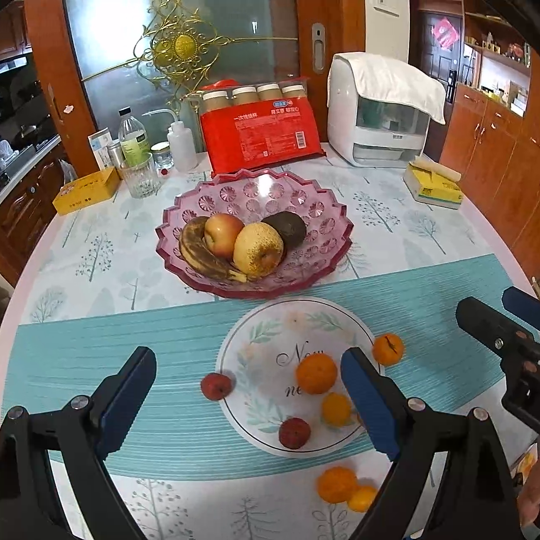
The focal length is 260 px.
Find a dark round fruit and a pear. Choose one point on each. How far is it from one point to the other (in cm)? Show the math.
Dark round fruit: at (286, 229), depth ≈ 34.8 cm
Pear: at (258, 249), depth ≈ 31.2 cm
Offset in the image plane ≈ 5.4 cm
Depth offset = 34.8 - 31.2 = 3.6 cm
Distance = √(offset in the image plane² + depth offset²) = √(5.4² + 3.6²) = 6.5 cm
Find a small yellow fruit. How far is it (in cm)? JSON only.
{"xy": [336, 409], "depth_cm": 22.5}
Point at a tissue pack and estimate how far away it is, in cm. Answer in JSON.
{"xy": [434, 187], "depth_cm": 42.1}
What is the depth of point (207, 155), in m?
0.643
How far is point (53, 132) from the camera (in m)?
1.372
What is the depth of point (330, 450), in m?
0.219
